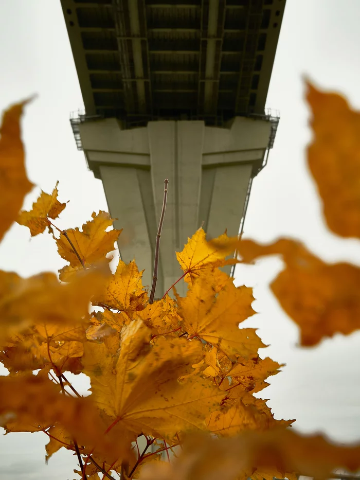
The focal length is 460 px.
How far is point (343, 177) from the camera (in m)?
0.332
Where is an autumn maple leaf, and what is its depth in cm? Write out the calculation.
Location: (219, 315)
Endpoints: (192, 284), (255, 354)
Size in the image = √((255 − 192)² + (354 − 284)²) = 94 px
True size ≈ 11.5 cm
Depth = focal length × true size ÷ size in the image = 460 × 11.5 ÷ 94 = 56.3 cm
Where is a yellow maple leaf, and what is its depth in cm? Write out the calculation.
Location: (149, 384)
Endpoints: (84, 354), (209, 411)
Size in the image = √((209 − 84)² + (411 − 354)²) = 137 px
True size ≈ 14.2 cm
Depth = focal length × true size ÷ size in the image = 460 × 14.2 ÷ 137 = 47.7 cm
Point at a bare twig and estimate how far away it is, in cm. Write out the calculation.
Location: (158, 244)
Endpoints: (150, 303), (166, 178)
Size in the image = √((166 − 150)² + (303 − 178)²) = 126 px
True size ≈ 19.1 cm
Depth = focal length × true size ÷ size in the image = 460 × 19.1 ÷ 126 = 69.7 cm
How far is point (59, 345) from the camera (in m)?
0.560
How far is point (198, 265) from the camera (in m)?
0.706
